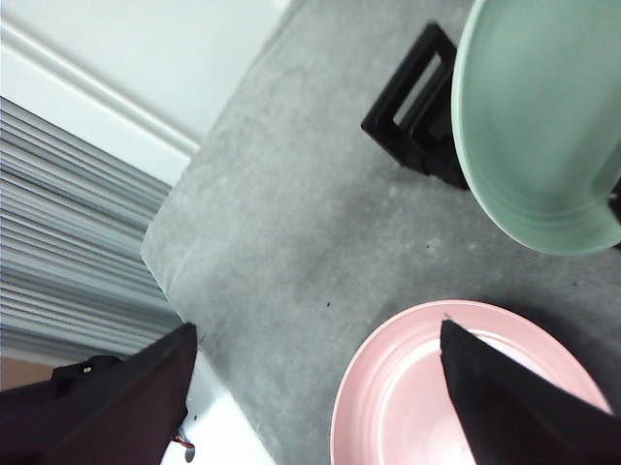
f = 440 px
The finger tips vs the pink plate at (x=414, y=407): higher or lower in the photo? Higher.
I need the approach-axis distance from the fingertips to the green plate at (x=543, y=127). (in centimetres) 16.4 cm.
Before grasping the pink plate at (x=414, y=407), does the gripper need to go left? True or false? False.
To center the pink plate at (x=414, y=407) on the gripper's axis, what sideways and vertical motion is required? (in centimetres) 7.5 cm to the right, 18.2 cm down.
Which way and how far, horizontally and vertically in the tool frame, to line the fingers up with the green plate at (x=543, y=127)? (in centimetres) 13.5 cm to the right, 3.5 cm up.
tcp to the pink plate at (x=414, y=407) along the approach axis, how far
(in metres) 0.167 m.
